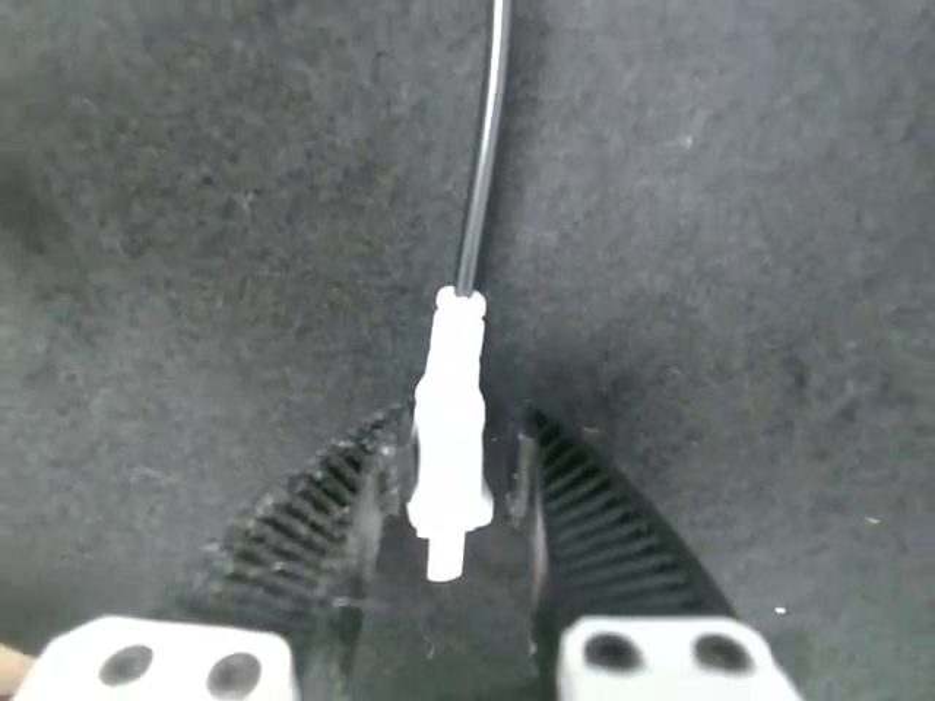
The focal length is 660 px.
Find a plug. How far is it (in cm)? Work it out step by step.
Position in the image: (450, 383)
Opposite edges: (449, 286), (449, 580)
Size in pixels = 580 - 286 = 294 px
True size ≈ 5.5 cm
Depth = focal length × true size / size in pixels = 660 × 5.5 / 294 = 12.3 cm
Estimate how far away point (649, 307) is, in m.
0.117
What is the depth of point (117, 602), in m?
0.155
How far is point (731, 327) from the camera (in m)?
0.118
